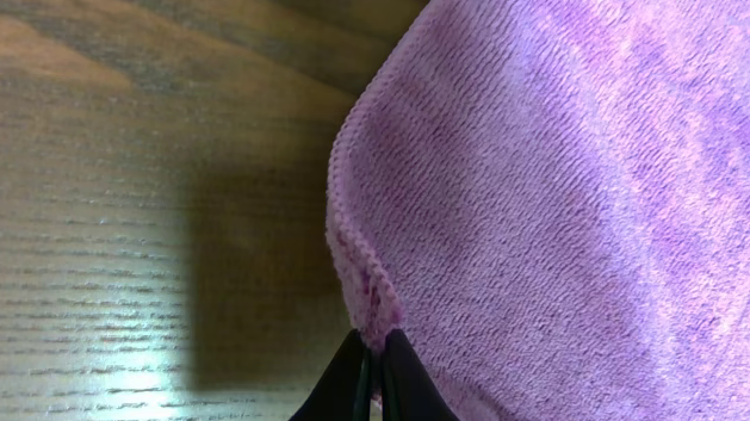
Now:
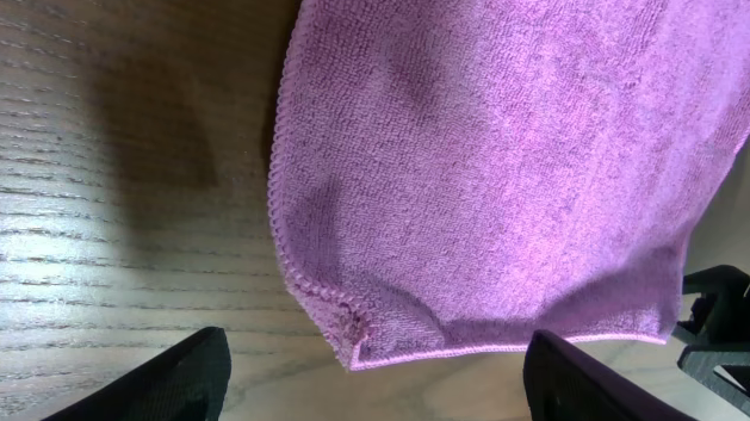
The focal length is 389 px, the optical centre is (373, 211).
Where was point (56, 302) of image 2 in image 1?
out of view
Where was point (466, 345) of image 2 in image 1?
out of view
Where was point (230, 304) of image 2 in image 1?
out of view
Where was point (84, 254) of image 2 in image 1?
out of view
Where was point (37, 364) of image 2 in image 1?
out of view
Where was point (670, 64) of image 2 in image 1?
out of view
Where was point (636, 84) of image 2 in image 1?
out of view
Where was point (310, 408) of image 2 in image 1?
out of view
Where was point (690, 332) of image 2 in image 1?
out of view
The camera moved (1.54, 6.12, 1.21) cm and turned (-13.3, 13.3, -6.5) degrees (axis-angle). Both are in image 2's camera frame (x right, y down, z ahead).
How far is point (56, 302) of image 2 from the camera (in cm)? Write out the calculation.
Match in image 1: out of view, so can't triangulate
Depth by eye ≈ 11.6 cm
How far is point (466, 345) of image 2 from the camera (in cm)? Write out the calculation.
Match in image 1: out of view, so can't triangulate
Depth by eye ≈ 19.3 cm
